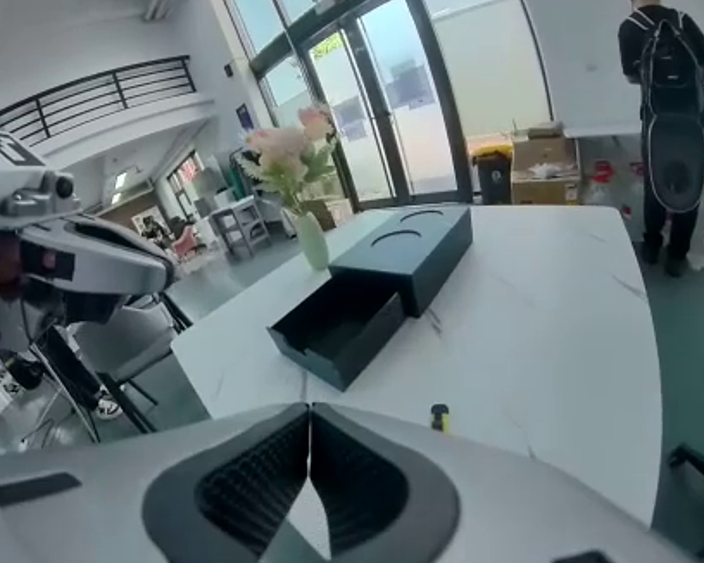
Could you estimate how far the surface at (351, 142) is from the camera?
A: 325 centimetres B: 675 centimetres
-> A
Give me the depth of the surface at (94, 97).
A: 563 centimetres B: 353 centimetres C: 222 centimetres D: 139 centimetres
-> C
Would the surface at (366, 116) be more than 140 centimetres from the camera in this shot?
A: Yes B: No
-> A
